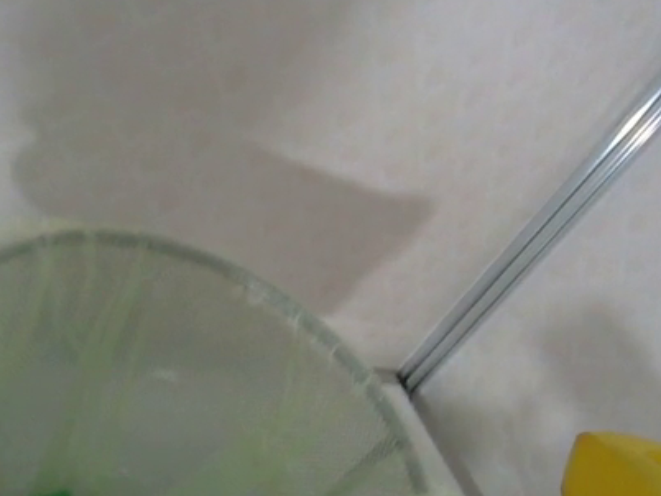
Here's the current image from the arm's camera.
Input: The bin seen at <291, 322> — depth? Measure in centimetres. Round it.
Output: I'd say 41 cm.
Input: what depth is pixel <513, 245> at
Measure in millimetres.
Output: Its depth is about 900 mm.
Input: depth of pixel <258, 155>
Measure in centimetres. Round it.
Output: 62 cm from the camera.
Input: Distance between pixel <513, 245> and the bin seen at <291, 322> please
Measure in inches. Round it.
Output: roughly 22 in
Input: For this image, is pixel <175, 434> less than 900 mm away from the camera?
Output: yes
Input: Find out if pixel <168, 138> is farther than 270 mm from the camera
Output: yes
